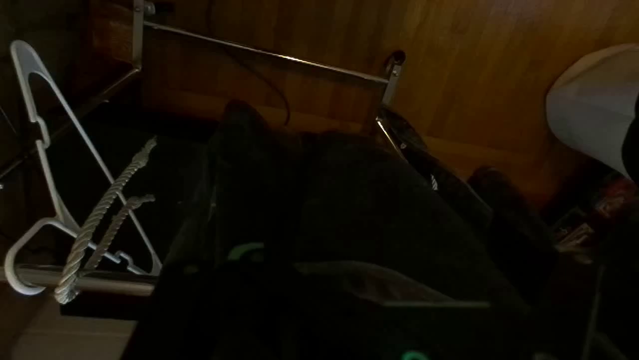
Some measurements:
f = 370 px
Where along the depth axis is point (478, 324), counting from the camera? Maybe 0.089 m.
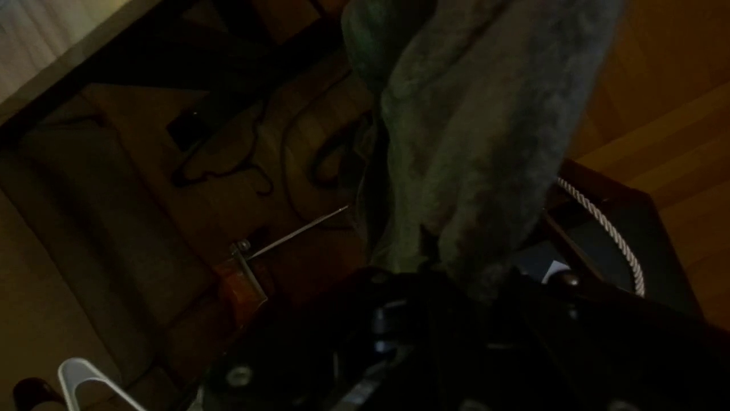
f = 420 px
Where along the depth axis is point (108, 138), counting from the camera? Maybe 1.182 m.
